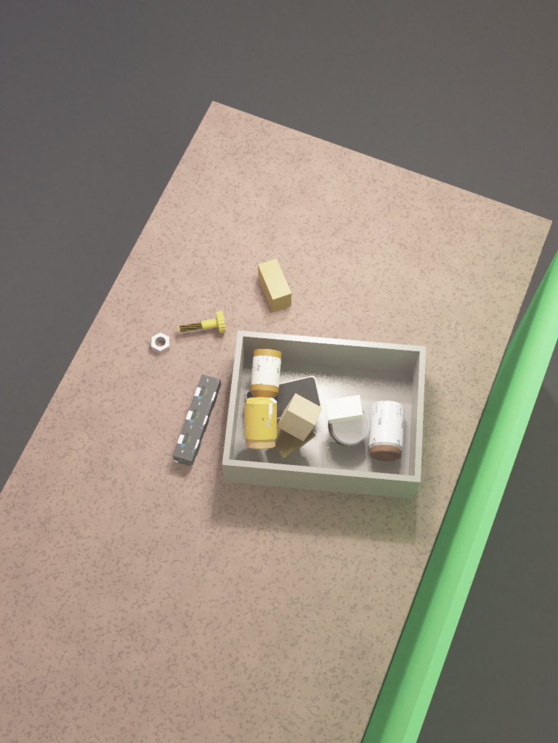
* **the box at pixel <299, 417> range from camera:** 2.14 m
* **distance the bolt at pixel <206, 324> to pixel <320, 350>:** 0.27 m
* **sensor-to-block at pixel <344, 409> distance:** 2.20 m
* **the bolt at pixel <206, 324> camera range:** 2.36 m
